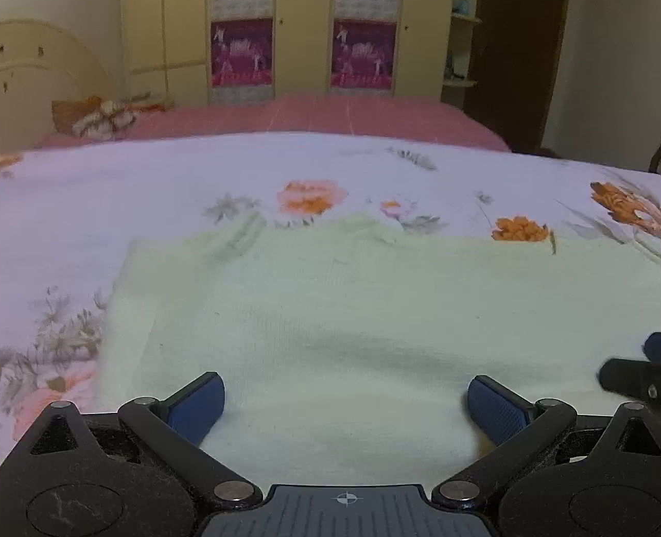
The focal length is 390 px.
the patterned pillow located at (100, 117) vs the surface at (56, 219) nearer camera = the surface at (56, 219)
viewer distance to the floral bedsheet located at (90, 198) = 294 millimetres
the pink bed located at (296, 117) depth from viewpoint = 1455 millimetres
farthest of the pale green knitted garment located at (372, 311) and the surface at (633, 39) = the surface at (633, 39)
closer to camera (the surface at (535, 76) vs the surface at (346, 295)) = the surface at (346, 295)
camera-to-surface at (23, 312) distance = 185 millimetres
